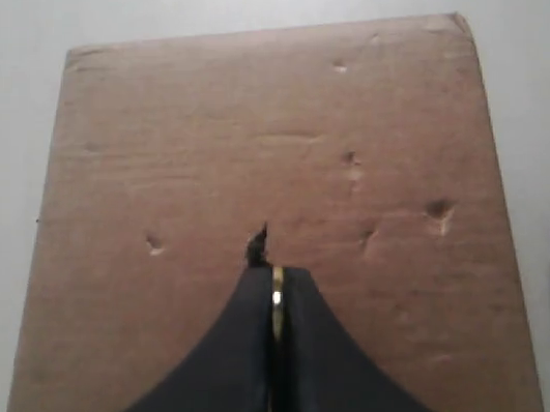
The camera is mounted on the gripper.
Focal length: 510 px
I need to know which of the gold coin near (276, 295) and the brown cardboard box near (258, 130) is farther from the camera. The brown cardboard box.
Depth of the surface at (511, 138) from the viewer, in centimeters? Roughly 24.6 cm.
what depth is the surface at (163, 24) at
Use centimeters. Roughly 29.9 cm.
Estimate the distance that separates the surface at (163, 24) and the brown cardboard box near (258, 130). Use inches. Roughly 7.2 in.
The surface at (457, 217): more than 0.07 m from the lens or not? Yes.
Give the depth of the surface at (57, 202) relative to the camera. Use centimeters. Roughly 15.4 cm.
